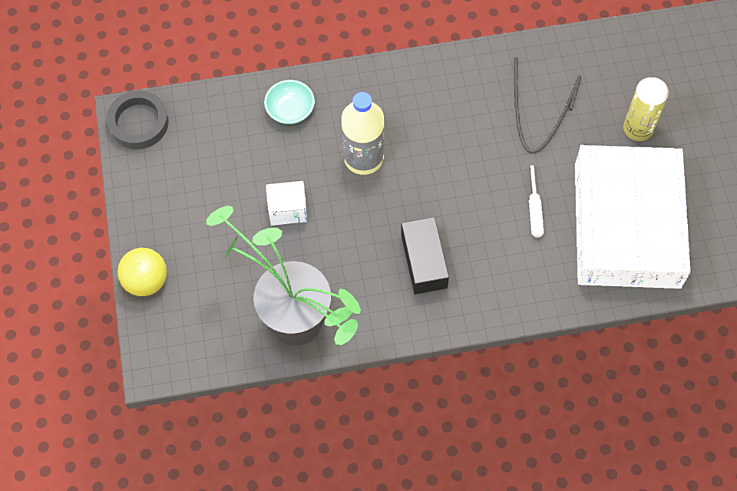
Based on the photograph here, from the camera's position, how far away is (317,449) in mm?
2719

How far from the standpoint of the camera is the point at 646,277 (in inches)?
81.31

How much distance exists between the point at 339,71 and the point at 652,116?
21.95 inches

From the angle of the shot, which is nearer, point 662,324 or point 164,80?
point 662,324

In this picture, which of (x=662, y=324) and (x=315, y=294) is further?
(x=662, y=324)

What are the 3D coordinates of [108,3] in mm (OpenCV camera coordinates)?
(-654, -610, 3188)

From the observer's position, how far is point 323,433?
8.968ft

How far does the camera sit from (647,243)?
2059 mm

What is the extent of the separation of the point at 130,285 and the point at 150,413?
2.517ft

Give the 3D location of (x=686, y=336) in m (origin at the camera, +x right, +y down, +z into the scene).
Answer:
(0.707, 0.202, 2.815)

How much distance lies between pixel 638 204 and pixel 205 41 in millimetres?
1422

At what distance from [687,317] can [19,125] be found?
163.2cm

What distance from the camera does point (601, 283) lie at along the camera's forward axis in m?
2.10

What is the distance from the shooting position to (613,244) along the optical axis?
2.06m

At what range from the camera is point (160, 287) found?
207.7 centimetres

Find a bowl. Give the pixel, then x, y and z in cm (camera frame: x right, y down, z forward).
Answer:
(289, 102), at (-14.0, -25.4, 225.0)

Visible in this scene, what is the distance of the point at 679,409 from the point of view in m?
2.75

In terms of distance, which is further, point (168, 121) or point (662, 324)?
point (662, 324)
